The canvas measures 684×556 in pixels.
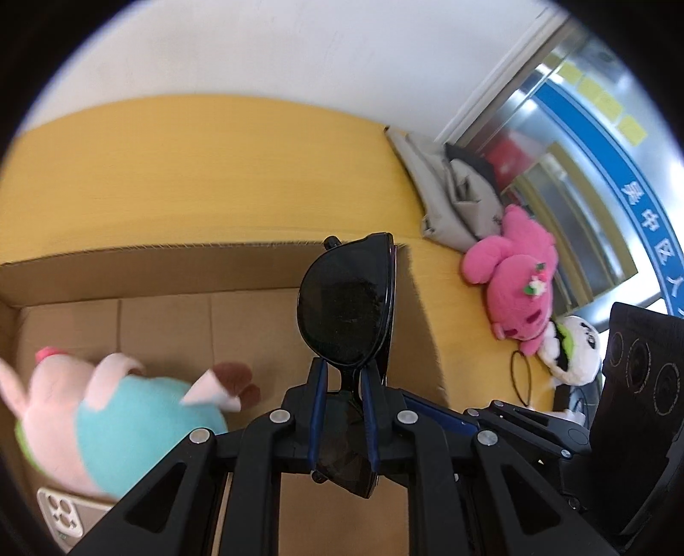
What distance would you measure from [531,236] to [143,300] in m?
0.59

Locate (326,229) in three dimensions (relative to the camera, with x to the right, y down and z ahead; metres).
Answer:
(-0.022, -0.086, 0.329)

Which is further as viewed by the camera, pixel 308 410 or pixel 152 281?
pixel 152 281

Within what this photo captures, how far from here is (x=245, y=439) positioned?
65 mm

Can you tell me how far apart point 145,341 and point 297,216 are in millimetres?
230

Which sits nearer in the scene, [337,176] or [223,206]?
[223,206]

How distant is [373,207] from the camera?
387 millimetres

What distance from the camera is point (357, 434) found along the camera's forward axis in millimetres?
117

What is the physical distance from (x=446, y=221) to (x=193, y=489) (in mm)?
450

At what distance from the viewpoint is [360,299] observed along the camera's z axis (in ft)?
0.38

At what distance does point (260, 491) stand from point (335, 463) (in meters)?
0.09

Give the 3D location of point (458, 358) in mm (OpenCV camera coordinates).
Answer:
(157, 86, 328)

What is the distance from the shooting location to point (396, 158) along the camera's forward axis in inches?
19.65

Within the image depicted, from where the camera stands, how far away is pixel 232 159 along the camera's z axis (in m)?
0.32

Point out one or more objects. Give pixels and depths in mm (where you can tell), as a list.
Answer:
- grey folded cloth (453, 188): 439 mm
- small panda plush (573, 351)
- pink plush (517, 282): 328 mm
- clear phone case (64, 520)
- open cardboard box (150, 257): 147 mm

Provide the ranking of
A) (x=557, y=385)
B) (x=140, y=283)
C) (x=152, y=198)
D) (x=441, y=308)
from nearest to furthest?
(x=140, y=283) < (x=152, y=198) < (x=441, y=308) < (x=557, y=385)

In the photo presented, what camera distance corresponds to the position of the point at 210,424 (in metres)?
0.12

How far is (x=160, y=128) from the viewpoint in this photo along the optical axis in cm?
28.7
